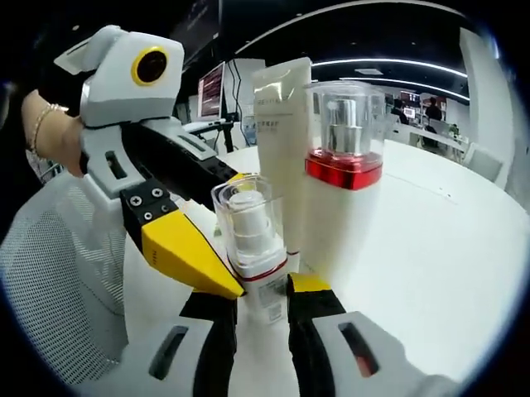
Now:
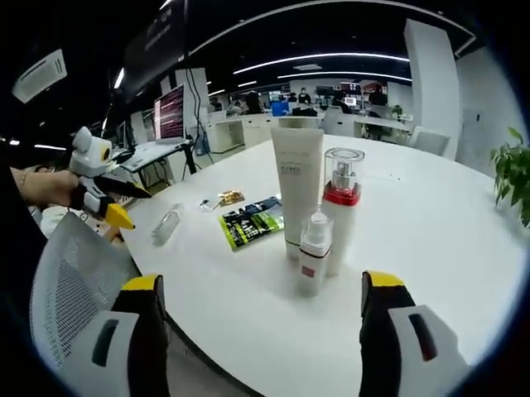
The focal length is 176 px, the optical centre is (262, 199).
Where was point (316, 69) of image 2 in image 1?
[378, 75]
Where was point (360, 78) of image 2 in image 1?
[421, 90]
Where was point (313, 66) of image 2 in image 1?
[374, 71]
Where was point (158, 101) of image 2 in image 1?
[202, 80]
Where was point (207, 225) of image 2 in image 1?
hidden
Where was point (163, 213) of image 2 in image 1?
hidden
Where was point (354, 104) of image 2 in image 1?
[412, 116]
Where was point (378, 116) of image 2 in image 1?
[434, 131]
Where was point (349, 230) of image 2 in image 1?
[346, 240]
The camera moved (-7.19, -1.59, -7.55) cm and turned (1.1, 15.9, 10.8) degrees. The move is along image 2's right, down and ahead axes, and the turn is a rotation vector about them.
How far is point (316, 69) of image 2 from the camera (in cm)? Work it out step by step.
Same point in image 1: (378, 75)
Lens distortion: too large to triangulate
Estimated depth ≈ 425.9 cm
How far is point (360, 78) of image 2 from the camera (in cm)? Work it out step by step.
Same point in image 1: (421, 90)
Lens distortion: too large to triangulate
Estimated depth ≈ 379.7 cm
